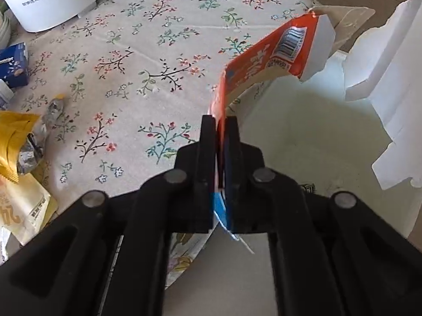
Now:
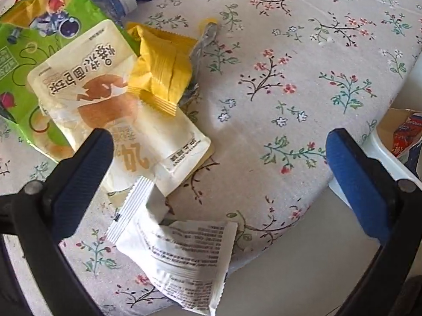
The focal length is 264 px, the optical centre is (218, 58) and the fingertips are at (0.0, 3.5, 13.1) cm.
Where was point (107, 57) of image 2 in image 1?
out of view
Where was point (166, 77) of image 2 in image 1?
[4, 155]
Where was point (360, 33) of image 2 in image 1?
[189, 72]
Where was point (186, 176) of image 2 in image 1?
[40, 226]
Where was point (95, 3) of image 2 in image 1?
out of view
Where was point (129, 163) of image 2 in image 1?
[5, 219]
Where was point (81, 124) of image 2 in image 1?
out of view
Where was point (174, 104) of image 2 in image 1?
[16, 174]
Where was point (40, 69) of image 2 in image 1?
out of view
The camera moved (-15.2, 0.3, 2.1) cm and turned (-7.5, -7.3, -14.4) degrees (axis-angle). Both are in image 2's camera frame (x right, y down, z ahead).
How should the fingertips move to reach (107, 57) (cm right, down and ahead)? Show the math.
Same point in image 1: out of view, so can't triangulate
Estimated depth ≈ 21.2 cm
Right of the camera ≈ -9.6 cm
Down from the camera ≈ -0.1 cm
From the fingertips = (right, down, depth) - fingertips = (-9.6, -0.1, 21.2) - (0.0, 3.5, 13.1) = (-9.6, -3.6, 8.1) cm
Between the fingers? no
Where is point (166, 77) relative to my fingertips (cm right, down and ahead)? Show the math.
Same point in image 1: (4, 155)
Lens distortion: too large to triangulate
Estimated depth ≈ 18.2 cm
Right of the camera = (x - centre x) × depth / focal length = (166 - 218) × 18.2 / 264 = -3.6 cm
Down from the camera = (y - centre y) × depth / focal length = (77 - 58) × 18.2 / 264 = 1.3 cm
From the fingertips = (right, down, depth) - fingertips = (-3.6, 1.3, 18.2) - (0.0, 3.5, 13.1) = (-3.6, -2.2, 5.1) cm
Between the fingers? no
